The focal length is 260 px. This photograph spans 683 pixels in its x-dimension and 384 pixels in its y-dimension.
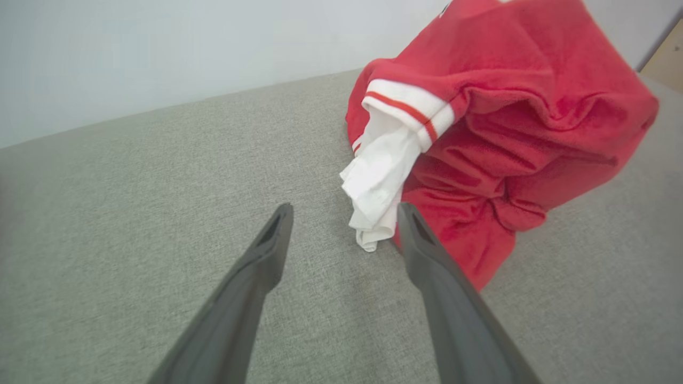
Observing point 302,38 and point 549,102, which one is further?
point 302,38

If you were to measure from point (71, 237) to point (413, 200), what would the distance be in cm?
25.9

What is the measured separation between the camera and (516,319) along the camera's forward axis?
159 millimetres

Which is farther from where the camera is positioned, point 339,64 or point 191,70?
point 339,64

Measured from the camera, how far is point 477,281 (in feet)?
0.508

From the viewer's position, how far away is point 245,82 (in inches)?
19.18

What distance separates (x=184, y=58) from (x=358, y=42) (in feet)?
1.048

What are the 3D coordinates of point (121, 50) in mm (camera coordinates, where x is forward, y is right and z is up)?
(385, -345, 239)

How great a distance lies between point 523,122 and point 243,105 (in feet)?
0.956

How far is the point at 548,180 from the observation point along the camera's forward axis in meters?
0.147

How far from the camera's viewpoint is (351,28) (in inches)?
19.17

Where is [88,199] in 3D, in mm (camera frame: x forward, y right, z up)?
(214, -219, 4)

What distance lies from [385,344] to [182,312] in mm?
124

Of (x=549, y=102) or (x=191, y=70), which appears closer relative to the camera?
(x=549, y=102)

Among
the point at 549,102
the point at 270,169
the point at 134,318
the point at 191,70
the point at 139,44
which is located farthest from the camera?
the point at 191,70

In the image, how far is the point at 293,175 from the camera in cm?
22.3

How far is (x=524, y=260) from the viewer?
180mm

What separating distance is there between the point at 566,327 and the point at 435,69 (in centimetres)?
17.7

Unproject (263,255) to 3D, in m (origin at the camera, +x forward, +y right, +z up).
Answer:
(0.079, -0.024, -0.016)

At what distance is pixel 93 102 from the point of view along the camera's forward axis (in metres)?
0.417

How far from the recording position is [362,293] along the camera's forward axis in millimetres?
165

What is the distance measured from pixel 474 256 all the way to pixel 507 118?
0.260 ft

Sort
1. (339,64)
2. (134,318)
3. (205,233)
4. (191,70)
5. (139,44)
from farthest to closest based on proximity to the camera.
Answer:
(339,64) → (191,70) → (139,44) → (205,233) → (134,318)
